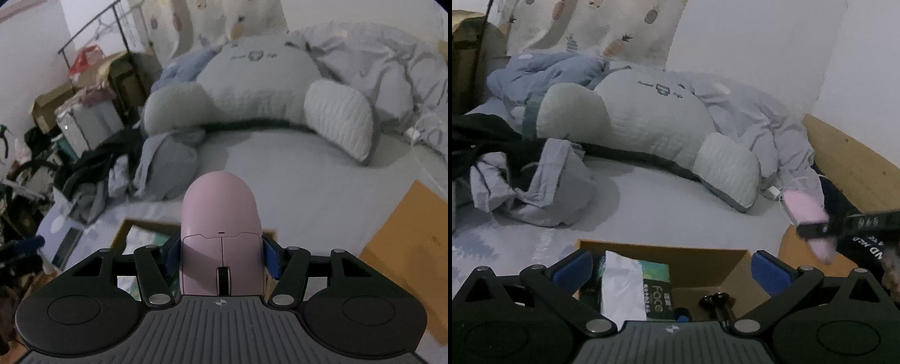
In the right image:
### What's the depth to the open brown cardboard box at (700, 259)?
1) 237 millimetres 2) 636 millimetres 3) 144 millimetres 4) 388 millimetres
4

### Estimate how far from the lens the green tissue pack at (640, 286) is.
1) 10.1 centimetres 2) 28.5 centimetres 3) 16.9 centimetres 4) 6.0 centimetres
2

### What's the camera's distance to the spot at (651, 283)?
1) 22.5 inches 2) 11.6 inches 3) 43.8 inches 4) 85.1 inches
2

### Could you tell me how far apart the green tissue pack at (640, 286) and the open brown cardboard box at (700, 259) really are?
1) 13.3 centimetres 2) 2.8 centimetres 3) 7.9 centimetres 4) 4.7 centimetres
1

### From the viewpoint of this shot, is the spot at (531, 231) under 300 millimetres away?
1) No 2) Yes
1

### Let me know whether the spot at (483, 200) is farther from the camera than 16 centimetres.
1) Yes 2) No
1

